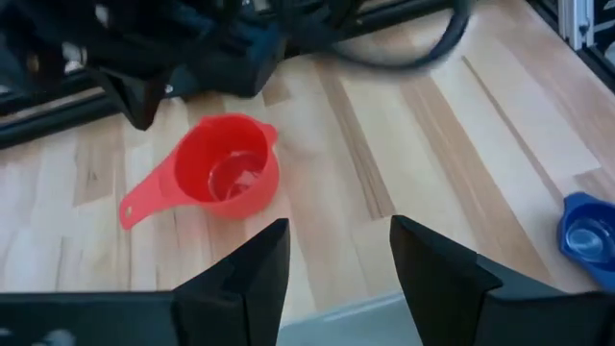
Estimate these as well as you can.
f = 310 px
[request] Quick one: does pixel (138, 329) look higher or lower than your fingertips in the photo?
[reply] Lower
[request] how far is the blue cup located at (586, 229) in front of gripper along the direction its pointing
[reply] About 11.2cm
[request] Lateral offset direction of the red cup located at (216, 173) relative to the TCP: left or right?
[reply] Left
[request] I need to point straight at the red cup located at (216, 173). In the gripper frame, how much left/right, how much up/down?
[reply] Left by 10.2cm and down by 4.5cm
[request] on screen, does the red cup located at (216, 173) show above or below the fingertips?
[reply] Above
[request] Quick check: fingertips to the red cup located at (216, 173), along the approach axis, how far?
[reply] About 18.9cm
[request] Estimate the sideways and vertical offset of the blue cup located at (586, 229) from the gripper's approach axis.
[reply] Right by 20.0cm and down by 6.3cm
